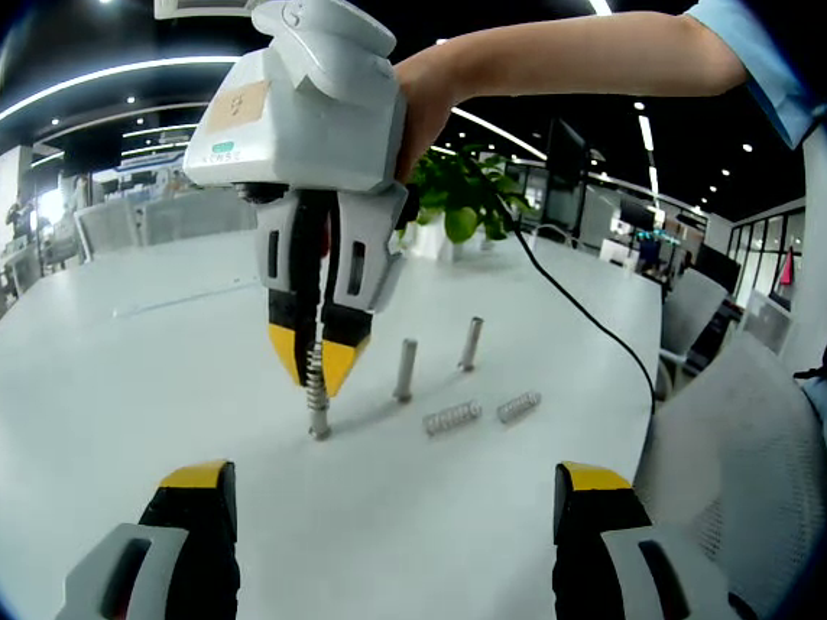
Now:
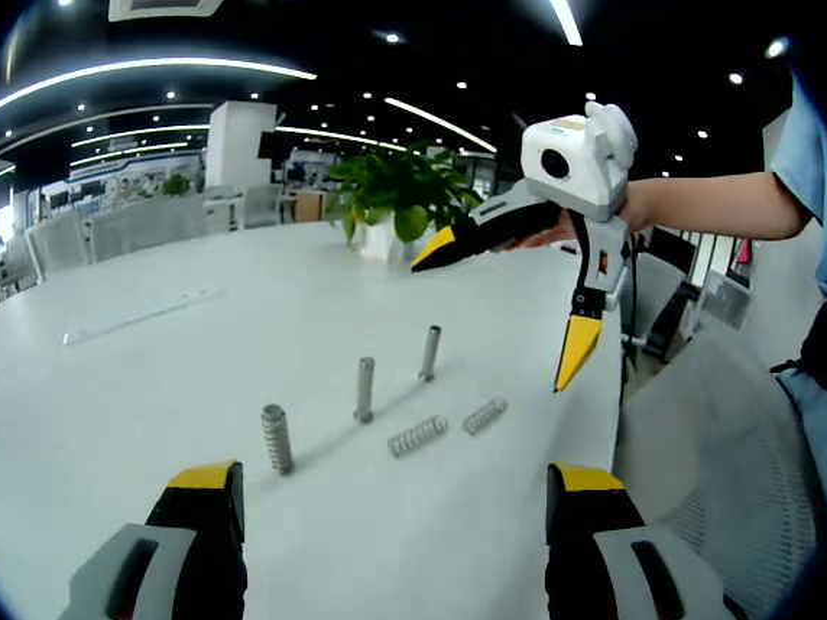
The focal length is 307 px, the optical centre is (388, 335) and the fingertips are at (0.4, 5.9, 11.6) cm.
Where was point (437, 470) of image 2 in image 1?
[468, 453]
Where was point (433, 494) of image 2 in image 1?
[460, 473]
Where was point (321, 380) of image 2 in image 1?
[365, 360]
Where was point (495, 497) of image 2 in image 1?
[520, 483]
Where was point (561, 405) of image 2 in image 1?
[592, 404]
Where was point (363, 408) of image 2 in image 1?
[402, 387]
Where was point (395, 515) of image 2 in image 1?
[422, 488]
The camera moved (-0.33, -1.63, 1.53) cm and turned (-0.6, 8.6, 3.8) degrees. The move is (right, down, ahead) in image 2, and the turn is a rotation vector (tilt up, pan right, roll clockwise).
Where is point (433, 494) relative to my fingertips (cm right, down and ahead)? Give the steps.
Same point in image 1: (460, 473)
Lens distortion: too large to triangulate
Depth ≈ 18.8 cm
Right of the camera ≈ 3.0 cm
Down from the camera ≈ 10.9 cm
From the fingertips = (right, down, depth) - fingertips = (3.0, 10.9, 18.8) - (0.4, 5.9, 11.6) = (2.6, 5.0, 7.2) cm
Between the fingers? no
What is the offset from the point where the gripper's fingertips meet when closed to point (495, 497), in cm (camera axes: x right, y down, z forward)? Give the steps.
Same point in image 1: (520, 483)
Lens distortion: too large to triangulate
Depth ≈ 18.6 cm
Right of the camera ≈ 7.5 cm
Down from the camera ≈ 11.5 cm
From the fingertips = (right, down, depth) - fingertips = (7.5, 11.5, 18.6) - (0.4, 5.9, 11.6) = (7.1, 5.6, 7.0) cm
Between the fingers? no
